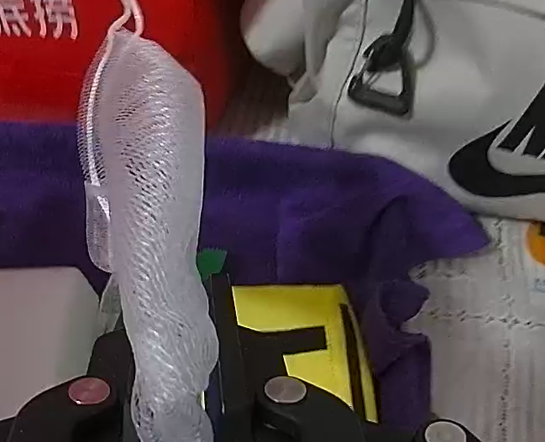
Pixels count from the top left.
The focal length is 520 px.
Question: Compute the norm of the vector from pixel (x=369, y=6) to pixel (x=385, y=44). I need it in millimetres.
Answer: 21 millimetres

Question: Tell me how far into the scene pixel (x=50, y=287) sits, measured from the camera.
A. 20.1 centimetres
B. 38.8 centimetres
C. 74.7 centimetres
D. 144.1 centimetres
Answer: A

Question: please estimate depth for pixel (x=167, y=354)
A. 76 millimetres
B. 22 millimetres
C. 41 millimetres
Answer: A

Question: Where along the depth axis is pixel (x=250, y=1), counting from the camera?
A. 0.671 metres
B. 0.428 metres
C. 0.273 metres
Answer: C

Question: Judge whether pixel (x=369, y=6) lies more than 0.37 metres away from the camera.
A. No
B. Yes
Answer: A

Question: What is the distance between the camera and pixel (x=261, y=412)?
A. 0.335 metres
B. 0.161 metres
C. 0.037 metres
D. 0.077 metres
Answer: D

